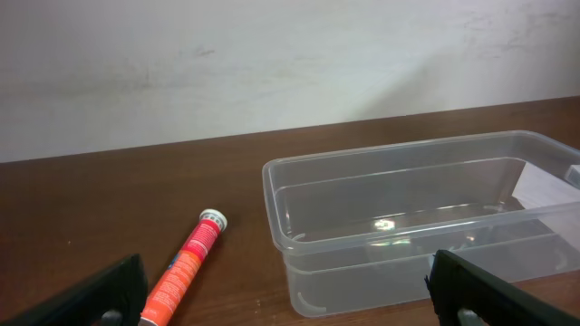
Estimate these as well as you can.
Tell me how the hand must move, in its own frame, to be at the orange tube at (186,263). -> 4.1 inches to the left, then 5.8 inches down, then 5.9 inches forward
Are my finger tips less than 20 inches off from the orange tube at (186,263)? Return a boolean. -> true
